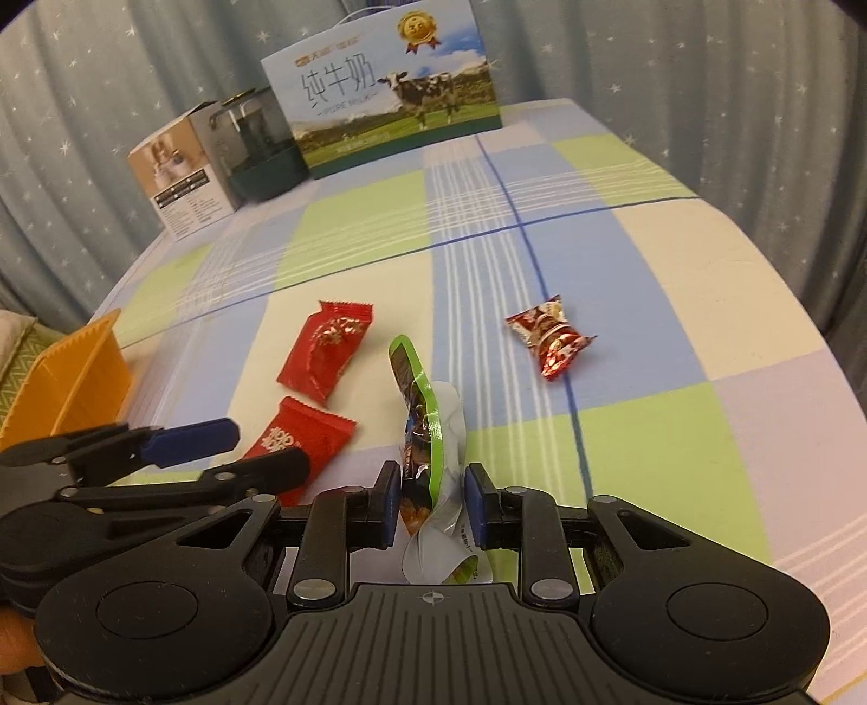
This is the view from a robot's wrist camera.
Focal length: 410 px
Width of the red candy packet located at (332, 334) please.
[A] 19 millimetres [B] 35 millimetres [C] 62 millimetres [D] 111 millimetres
B
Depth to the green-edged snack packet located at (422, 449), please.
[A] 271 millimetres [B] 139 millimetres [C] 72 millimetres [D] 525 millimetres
B
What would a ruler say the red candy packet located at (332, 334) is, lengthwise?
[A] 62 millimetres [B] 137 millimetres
A
